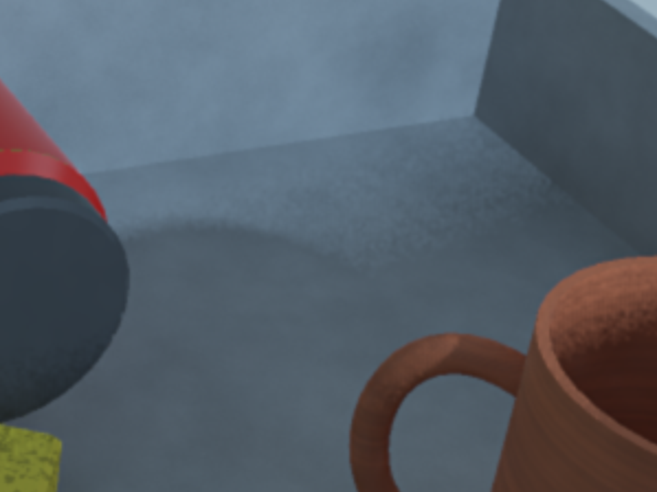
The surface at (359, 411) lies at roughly 50.0 cm from the camera.
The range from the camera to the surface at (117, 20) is 66.5 cm.
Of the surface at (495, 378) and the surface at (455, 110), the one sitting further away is the surface at (455, 110).
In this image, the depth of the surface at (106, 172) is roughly 69.4 cm.
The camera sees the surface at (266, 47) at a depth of 70.4 cm.
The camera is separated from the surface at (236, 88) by 70.6 cm.
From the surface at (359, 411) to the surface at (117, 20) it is 21.4 cm.
